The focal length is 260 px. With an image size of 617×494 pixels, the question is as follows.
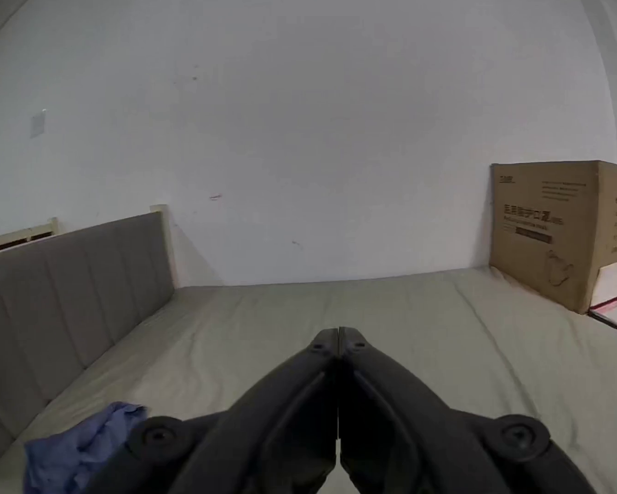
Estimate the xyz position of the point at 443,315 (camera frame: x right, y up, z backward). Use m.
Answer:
(0.407, -0.219, -0.715)

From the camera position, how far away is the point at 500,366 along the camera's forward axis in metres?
0.447

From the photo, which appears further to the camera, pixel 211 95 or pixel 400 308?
pixel 211 95

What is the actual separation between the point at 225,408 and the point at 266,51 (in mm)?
1230

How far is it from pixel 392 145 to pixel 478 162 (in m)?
0.430

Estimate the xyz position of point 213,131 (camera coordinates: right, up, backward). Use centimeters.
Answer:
(-41.5, 47.6, -99.4)

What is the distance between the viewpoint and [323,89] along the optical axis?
93.7cm

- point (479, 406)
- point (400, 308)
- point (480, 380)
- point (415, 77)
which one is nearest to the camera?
point (479, 406)

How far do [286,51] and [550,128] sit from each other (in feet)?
4.654

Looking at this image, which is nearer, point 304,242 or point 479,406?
point 479,406

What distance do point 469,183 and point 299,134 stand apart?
787 mm

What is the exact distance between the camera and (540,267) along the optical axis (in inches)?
28.57

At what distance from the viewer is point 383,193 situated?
1.033 meters

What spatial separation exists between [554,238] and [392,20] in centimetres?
114.1

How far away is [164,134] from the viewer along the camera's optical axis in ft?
3.278

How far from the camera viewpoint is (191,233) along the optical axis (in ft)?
3.616

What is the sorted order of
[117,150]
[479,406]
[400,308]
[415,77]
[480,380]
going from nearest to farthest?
[479,406], [480,380], [400,308], [415,77], [117,150]

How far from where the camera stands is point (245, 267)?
3.701 ft

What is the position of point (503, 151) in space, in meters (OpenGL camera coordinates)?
(0.929, 0.447, -0.955)

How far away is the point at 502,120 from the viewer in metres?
0.915

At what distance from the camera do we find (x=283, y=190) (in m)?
1.045

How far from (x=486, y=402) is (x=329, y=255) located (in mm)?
820

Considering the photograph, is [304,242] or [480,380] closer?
[480,380]
